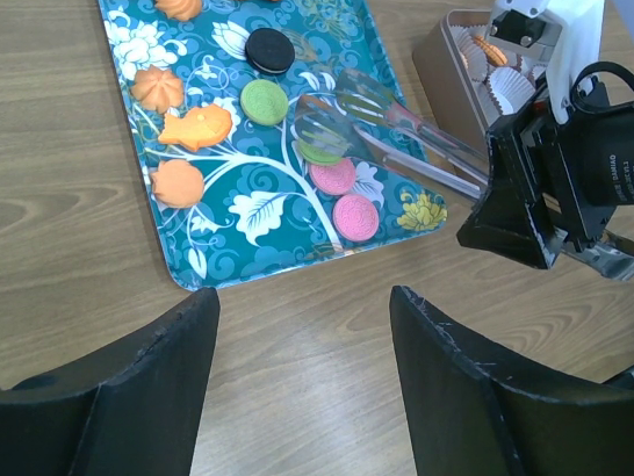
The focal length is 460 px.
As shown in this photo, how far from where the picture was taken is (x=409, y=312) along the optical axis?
12.6 centimetres

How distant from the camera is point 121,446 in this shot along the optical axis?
0.073m

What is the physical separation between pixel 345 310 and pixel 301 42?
267mm

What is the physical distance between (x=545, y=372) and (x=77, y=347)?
31.0 cm

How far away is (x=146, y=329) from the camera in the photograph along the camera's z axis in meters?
0.104

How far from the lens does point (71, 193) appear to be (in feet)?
1.095

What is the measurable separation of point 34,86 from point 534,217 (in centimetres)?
37.4

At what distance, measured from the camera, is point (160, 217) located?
1.134ft

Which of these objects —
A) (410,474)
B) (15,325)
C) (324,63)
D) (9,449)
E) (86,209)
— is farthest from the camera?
(324,63)

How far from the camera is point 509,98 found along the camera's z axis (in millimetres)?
504

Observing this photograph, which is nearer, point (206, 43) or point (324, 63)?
point (206, 43)

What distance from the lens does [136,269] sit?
13.20 inches

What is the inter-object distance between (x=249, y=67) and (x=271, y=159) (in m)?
0.093

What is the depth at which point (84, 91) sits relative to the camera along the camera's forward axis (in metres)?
0.360

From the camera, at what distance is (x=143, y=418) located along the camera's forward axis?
83 mm

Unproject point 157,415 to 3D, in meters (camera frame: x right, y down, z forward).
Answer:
(-0.032, 0.036, 0.090)

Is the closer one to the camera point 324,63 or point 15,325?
point 15,325

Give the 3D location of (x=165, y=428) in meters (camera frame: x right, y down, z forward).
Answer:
(-0.032, 0.041, 0.095)

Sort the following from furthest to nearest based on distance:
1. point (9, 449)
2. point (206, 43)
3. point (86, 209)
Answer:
point (206, 43)
point (86, 209)
point (9, 449)

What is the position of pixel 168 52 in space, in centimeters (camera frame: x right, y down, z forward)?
(-13.0, -16.2, 39.4)

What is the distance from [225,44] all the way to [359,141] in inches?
6.48

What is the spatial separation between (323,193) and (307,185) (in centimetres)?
1.7

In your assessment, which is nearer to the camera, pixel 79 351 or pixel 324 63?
pixel 79 351
